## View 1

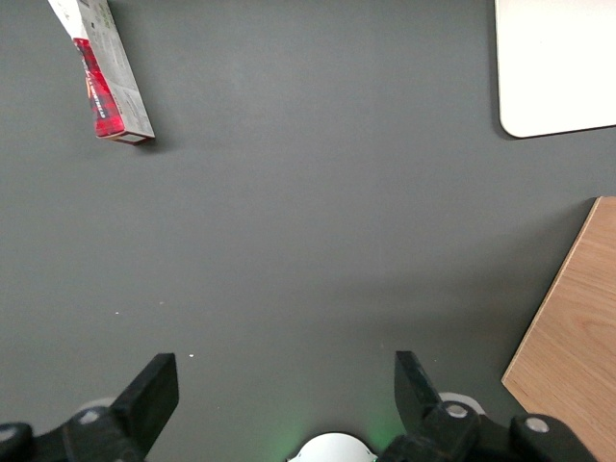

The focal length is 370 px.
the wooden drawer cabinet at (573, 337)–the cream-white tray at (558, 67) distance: 403 mm
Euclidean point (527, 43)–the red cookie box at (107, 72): 612 mm
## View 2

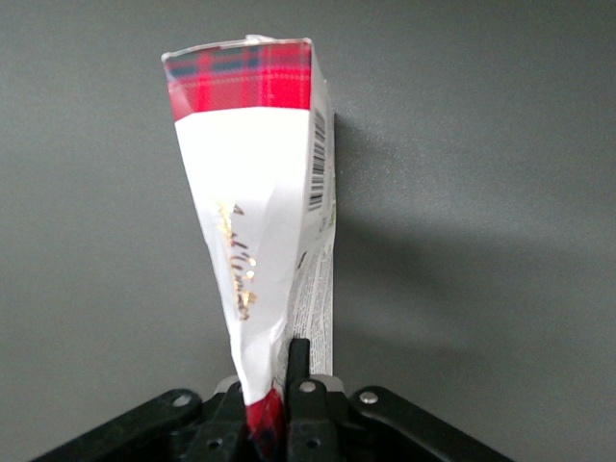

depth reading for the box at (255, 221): 96 mm
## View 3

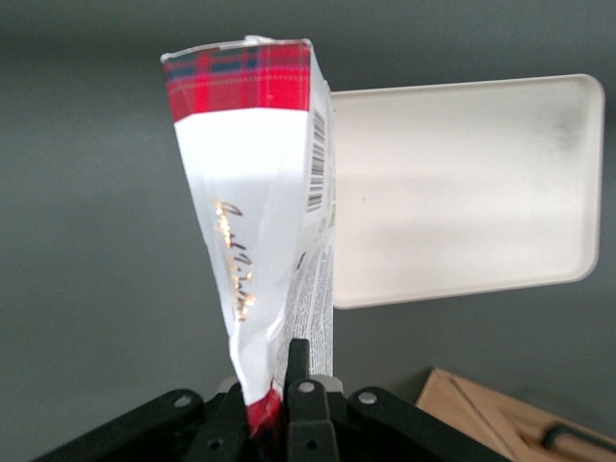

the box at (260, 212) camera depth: 102 mm
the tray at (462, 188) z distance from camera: 479 mm
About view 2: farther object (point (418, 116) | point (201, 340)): point (201, 340)
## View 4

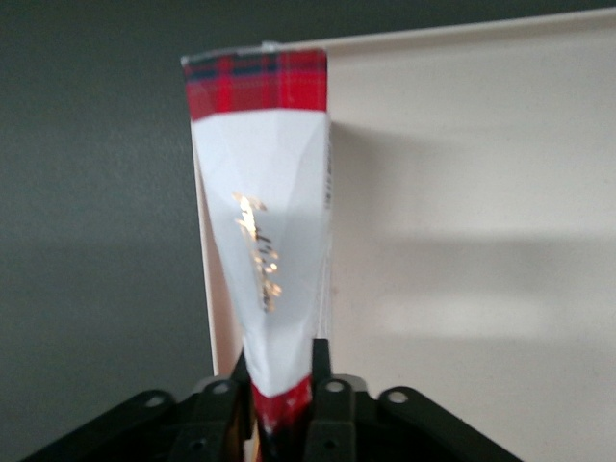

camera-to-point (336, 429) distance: 89 mm
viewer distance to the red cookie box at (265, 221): 91 mm
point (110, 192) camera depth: 218 mm
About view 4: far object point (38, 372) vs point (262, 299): point (38, 372)
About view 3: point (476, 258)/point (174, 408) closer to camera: point (174, 408)
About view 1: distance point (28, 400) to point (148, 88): 612 mm
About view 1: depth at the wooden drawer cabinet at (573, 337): 534 mm
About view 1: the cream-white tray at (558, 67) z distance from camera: 565 mm
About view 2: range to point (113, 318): 236 mm
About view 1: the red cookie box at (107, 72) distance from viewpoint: 507 mm
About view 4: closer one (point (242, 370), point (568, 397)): point (242, 370)
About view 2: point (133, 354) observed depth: 236 mm
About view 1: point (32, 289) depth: 651 mm
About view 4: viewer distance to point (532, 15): 193 mm
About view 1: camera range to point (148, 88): 584 mm
